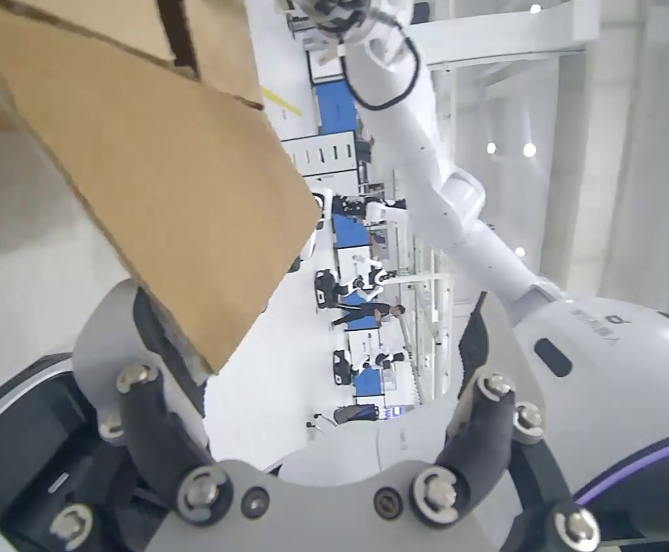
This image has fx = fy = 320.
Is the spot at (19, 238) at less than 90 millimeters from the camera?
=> No
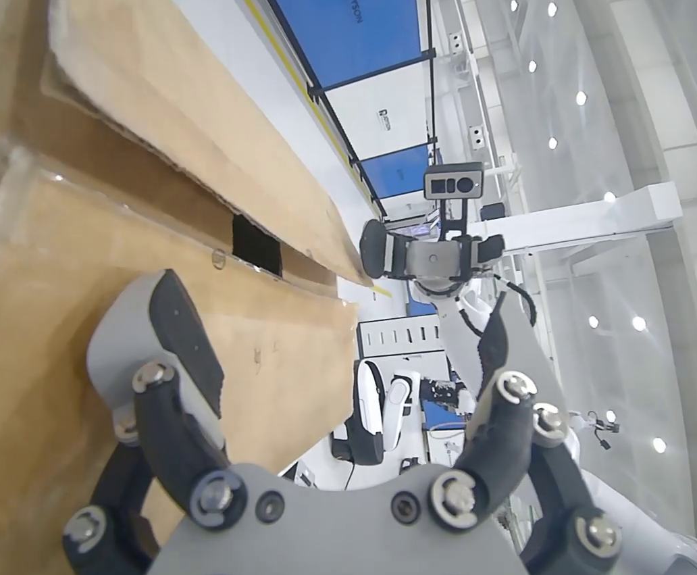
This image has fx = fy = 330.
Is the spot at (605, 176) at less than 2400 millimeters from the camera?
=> No
